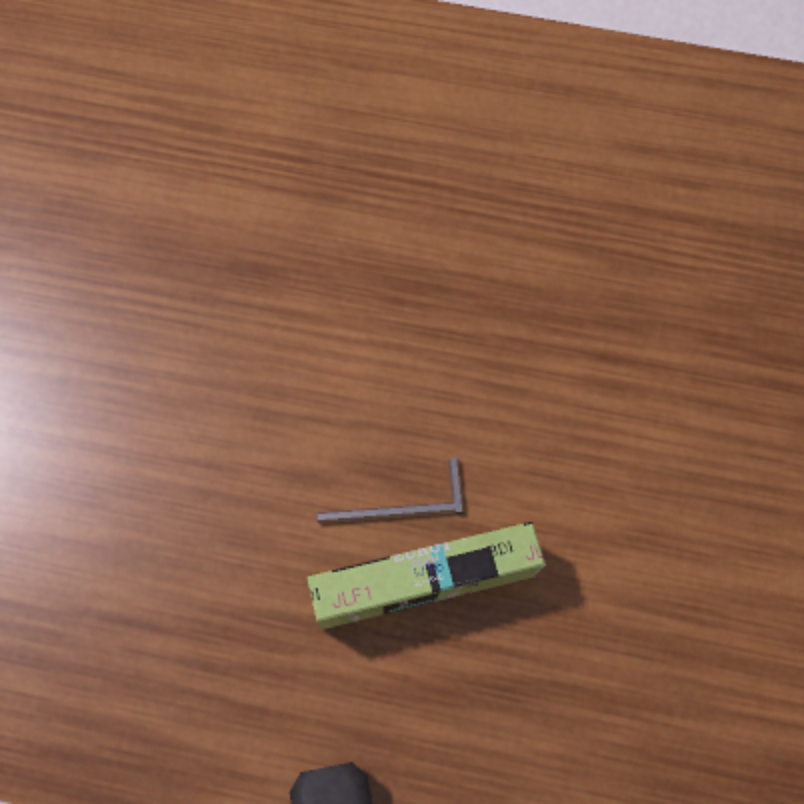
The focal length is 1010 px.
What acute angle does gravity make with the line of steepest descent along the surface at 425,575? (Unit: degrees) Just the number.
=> 90
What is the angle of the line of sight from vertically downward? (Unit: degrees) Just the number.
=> 19
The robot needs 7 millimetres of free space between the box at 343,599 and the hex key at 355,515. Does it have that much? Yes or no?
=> yes
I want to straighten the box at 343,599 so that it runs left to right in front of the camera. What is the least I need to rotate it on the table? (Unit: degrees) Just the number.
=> 14
